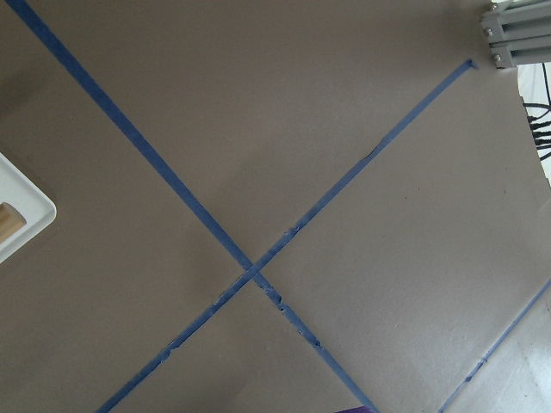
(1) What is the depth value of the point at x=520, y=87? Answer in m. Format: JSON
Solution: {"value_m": 0.517}
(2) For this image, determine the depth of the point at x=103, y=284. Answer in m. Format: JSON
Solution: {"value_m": 0.331}
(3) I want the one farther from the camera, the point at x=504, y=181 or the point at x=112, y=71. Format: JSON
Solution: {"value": "point at x=504, y=181"}
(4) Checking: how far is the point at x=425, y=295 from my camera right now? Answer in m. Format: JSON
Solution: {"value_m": 0.513}
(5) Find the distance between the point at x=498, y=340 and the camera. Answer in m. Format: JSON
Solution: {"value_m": 0.611}
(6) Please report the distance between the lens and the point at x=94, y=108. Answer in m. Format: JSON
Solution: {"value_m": 0.301}
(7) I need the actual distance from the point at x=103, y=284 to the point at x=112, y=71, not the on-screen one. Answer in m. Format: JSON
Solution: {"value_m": 0.169}
